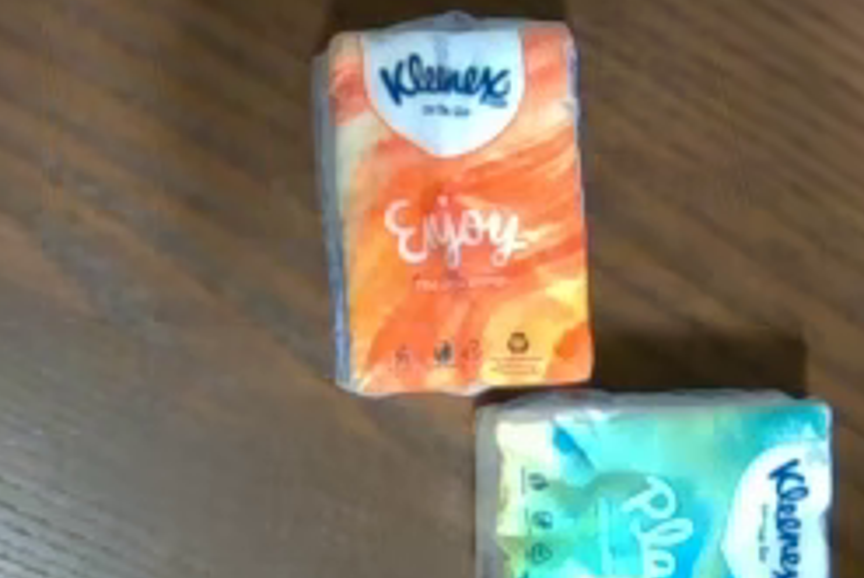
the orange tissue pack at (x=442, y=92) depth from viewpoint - 9.0 inches.
